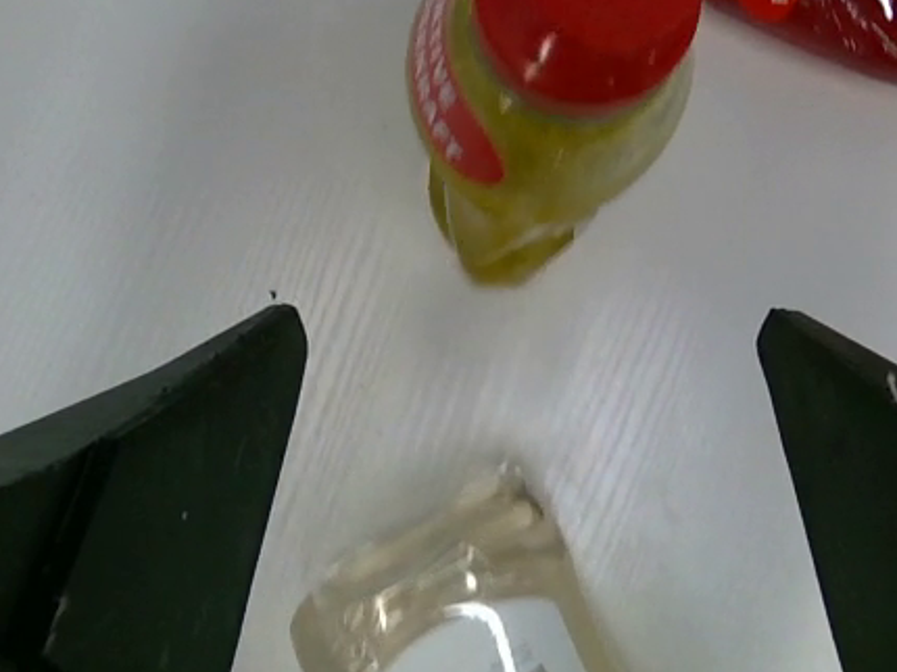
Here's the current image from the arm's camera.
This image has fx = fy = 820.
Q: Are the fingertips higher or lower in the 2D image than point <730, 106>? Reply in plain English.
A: The fingertips are lower in the 2D image.
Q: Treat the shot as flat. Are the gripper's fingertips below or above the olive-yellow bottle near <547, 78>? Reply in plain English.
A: The gripper's fingertips appear below the olive-yellow bottle near <547, 78> in the shot.
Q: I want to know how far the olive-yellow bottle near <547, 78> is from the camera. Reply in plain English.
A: About 10.0 cm.
